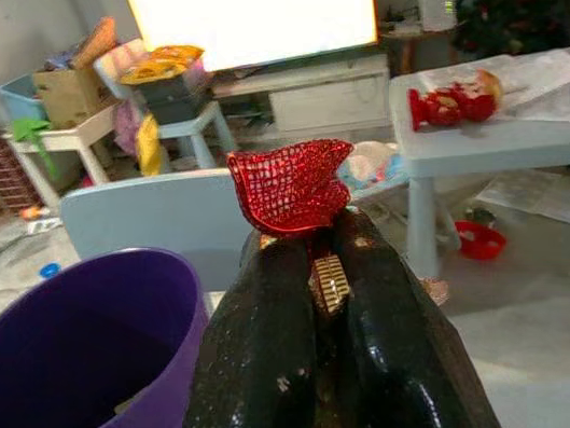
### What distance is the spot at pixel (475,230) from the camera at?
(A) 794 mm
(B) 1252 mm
B

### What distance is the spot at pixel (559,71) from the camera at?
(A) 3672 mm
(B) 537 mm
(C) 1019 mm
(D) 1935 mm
C

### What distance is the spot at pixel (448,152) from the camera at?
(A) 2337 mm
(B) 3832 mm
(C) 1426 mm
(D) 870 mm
D

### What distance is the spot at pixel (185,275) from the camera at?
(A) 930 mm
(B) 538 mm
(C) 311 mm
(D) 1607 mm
B

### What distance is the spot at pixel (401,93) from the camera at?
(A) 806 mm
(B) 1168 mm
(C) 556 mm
B

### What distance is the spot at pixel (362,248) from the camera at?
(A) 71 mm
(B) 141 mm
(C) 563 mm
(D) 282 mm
A

